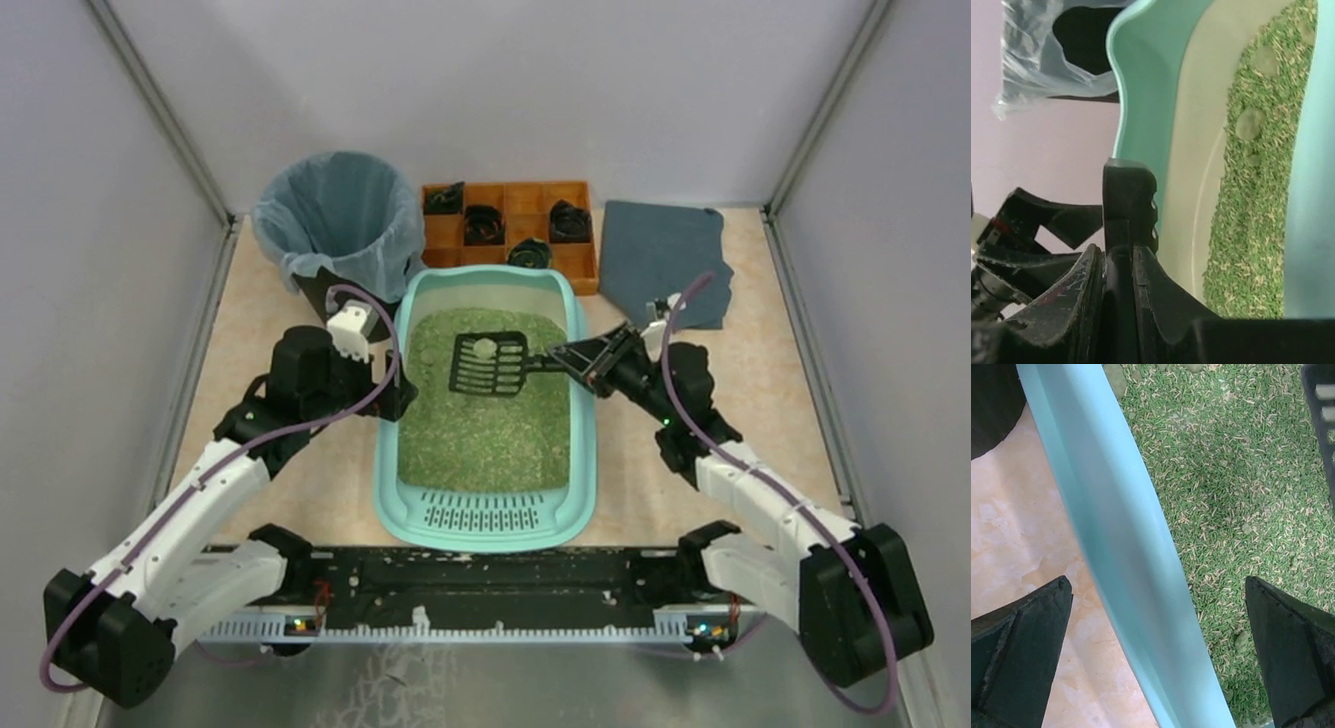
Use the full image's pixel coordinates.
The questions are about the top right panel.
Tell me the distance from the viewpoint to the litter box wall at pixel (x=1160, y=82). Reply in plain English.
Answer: The range from the camera to the litter box wall at pixel (x=1160, y=82) is 39.9cm.
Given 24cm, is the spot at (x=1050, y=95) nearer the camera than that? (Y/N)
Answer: N
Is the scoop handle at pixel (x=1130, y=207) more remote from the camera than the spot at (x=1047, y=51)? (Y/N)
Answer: N
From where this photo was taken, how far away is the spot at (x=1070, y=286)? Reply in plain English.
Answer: The spot at (x=1070, y=286) appears at a camera distance of 9.6cm.
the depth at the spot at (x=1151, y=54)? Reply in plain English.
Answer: The range from the camera to the spot at (x=1151, y=54) is 38.2cm.
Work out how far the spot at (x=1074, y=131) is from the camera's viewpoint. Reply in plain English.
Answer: From where the picture was taken, the spot at (x=1074, y=131) is about 82.2cm away.
